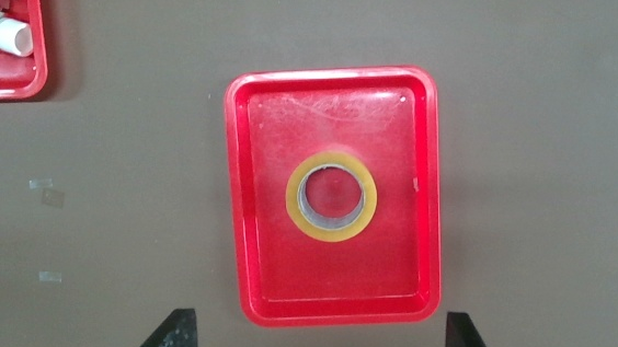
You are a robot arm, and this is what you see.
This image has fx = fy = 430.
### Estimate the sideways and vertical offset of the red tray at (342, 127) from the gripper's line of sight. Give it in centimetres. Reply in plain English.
0.0 cm right and 6.7 cm up in the gripper's own frame.

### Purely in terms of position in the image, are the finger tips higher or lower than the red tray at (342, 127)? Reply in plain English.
In the image, the finger tips appear lower than the red tray at (342, 127).

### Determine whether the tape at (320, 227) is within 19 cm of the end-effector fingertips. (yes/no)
no

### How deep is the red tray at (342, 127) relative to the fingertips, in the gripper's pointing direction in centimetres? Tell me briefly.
40.7 cm in the pointing direction.

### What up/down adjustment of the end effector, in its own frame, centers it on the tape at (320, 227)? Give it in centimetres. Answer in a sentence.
The up/down offset of the tape at (320, 227) from the tool axis, in the gripper frame, is 5.5 cm down.

